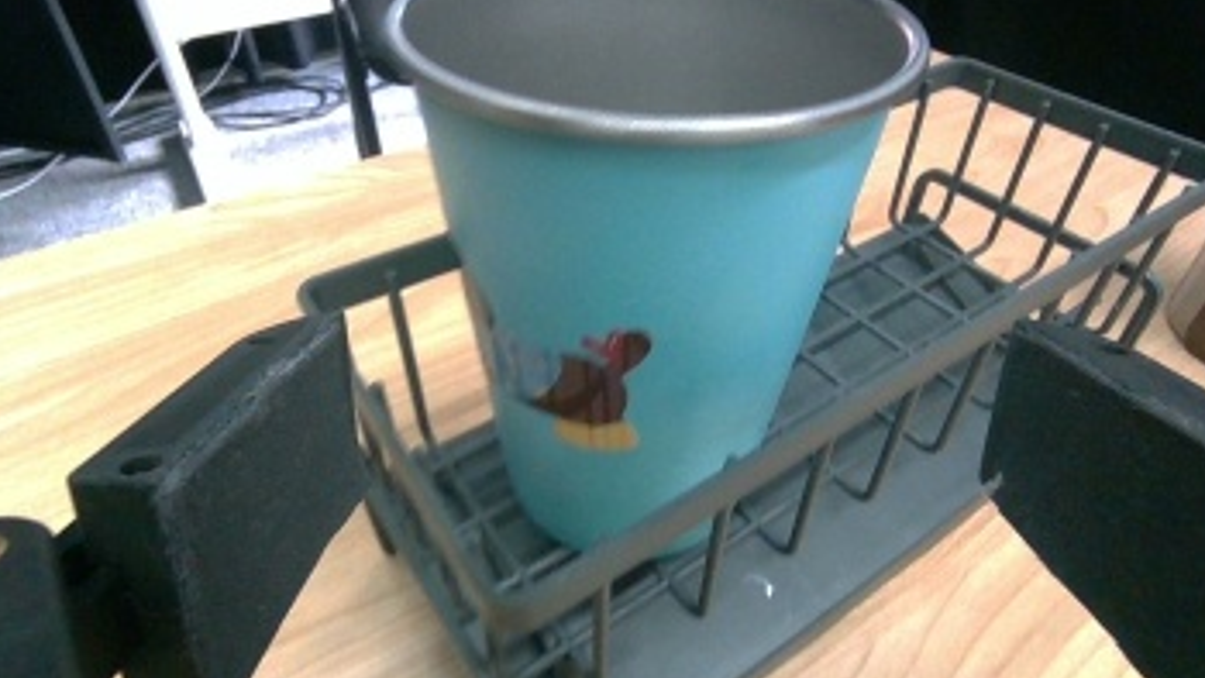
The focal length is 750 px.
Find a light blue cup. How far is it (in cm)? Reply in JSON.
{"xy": [659, 84], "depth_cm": 16.3}
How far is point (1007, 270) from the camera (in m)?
0.335
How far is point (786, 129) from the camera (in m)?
0.092
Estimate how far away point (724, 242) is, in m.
0.105
